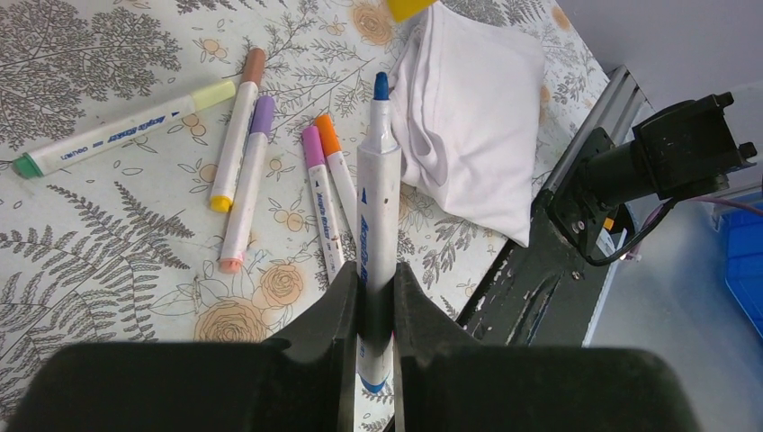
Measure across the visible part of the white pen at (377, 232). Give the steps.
Physical size ≈ 1.1 cm
Edge pixels: (359, 232), (397, 233)
Size in the image = √((397 − 359)² + (233 − 232)²) = 38 px
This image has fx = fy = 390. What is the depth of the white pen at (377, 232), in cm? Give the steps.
Depth = focal length × physical size ÷ size in the image = 390 × 1.1 ÷ 38 = 11.3 cm
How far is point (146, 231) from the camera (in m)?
0.213
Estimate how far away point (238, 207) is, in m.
0.235
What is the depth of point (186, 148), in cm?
23.7
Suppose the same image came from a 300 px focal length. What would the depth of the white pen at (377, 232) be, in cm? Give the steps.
Depth = focal length × physical size ÷ size in the image = 300 × 1.1 ÷ 38 = 8.7 cm
